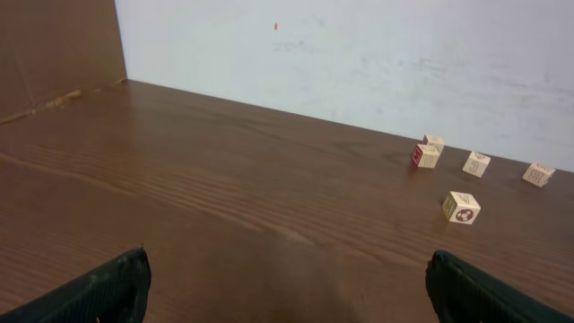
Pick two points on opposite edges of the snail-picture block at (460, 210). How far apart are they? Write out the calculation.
Physical size ≈ 3.8 cm
Opposite edges: (459, 221), (463, 193)
Size in the image = √((463 − 459)² + (221 − 193)²) = 28 px
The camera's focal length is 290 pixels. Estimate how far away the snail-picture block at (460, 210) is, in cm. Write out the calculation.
Depth = focal length × physical size / size in the image = 290 × 3.8 / 28 = 39.4 cm
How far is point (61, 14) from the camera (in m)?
0.523
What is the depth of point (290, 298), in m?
0.268
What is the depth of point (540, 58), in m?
0.477
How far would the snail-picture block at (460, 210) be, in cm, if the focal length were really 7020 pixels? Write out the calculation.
Depth = focal length × physical size / size in the image = 7020 × 3.8 / 28 = 952.7 cm
